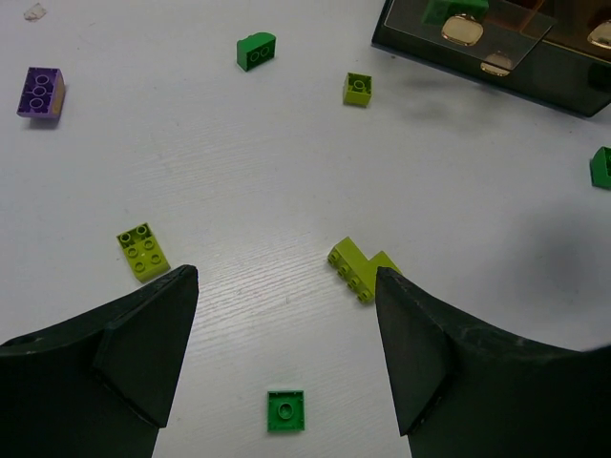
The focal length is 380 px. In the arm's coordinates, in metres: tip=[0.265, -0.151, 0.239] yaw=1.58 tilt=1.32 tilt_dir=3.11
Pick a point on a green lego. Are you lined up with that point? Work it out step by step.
Green lego: at (143, 252)
Going straight down, the gripper lands at: (256, 349)
Error right in the image ≈ -0.111 m
Error up in the image ≈ 0.083 m
Image right, in the arm's axes = (cos(yaw), sin(yaw)) = (cos(1.58), sin(1.58)) = (-0.009, 1.000)
Image up, in the arm's axes = (-sin(yaw), cos(yaw)) = (-1.000, -0.009)
Move = error right × image right + error up × image up = -0.111 × (-0.009, 1.000) + 0.083 × (-1.000, -0.009) = (-0.082, -0.112) m
Target = tip + move = (0.265, -0.151) + (-0.082, -0.112) = (0.183, -0.263) m
Distance to move = √((-0.082)² + (-0.112)²) = 0.139 m
Lined up (within 0.02 m)? 0.139 ≥ 0.02, so no
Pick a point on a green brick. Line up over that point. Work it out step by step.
Green brick: at (284, 405)
Going straight down, the gripper lands at: (256, 349)
Error right in the image ≈ 0.028 m
Error up in the image ≈ -0.048 m
Image right, in the arm's axes = (cos(yaw), sin(yaw)) = (cos(1.58), sin(1.58)) = (-0.009, 1.000)
Image up, in the arm's axes = (-sin(yaw), cos(yaw)) = (-1.000, -0.009)
Move = error right × image right + error up × image up = 0.028 × (-0.009, 1.000) + (-0.048) × (-1.000, -0.009) = (0.048, 0.028) m
Target = tip + move = (0.265, -0.151) + (0.048, 0.028) = (0.313, -0.123) m
Distance to move = √(0.048² + 0.028²) = 0.056 m
Lined up to begin with (within 0.02 m)? 0.056 ≥ 0.02, so no
